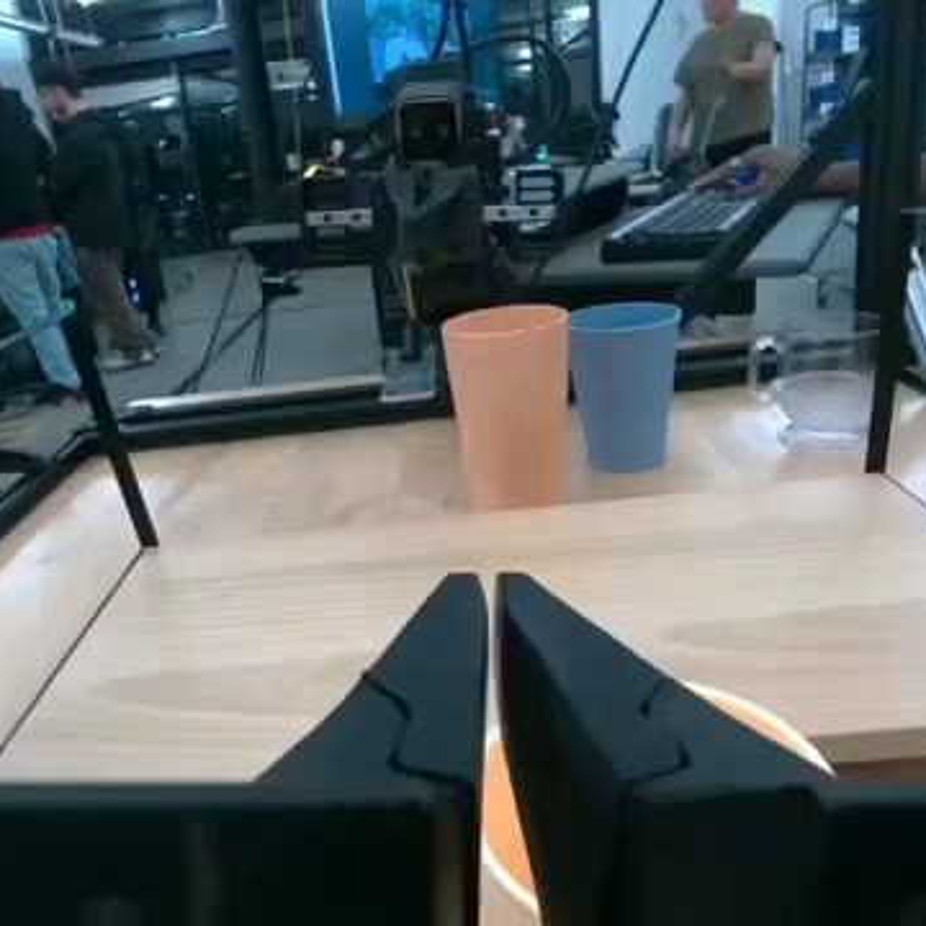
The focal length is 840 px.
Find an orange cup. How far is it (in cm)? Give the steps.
Location: (505, 343)
Edges: (456, 407), (567, 407)
Size in pixels = 567 - 456 = 111 px
Actual size: about 6.8 cm
Distance = focal length * actual size / size in pixels = 840 * 6.8 / 111 = 51.5 cm
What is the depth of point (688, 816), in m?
0.050
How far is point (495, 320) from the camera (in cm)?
55.1
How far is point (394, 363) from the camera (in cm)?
86.4
